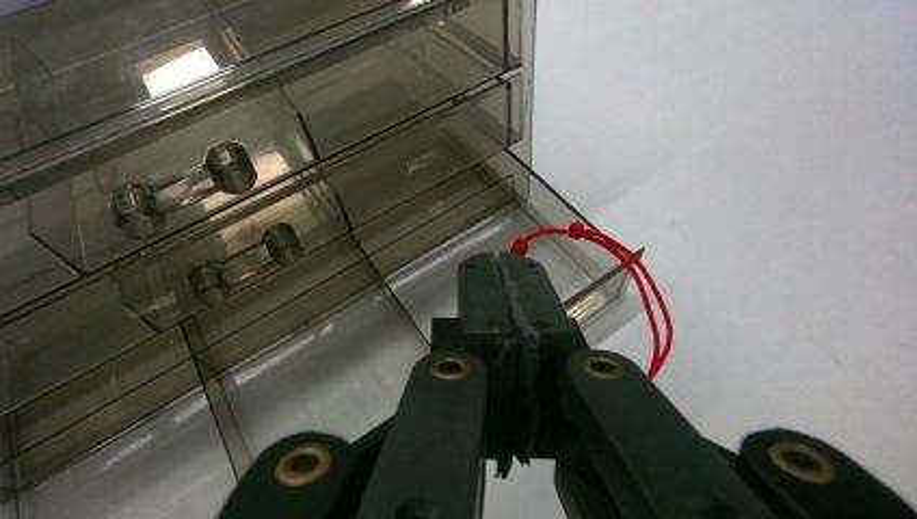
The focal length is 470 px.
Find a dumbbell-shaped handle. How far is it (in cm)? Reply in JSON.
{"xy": [141, 204], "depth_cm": 11.6}
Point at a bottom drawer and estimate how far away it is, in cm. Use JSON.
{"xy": [308, 368], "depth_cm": 18.2}
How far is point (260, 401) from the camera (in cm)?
17.6
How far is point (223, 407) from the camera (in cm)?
17.4
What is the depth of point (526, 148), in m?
0.196
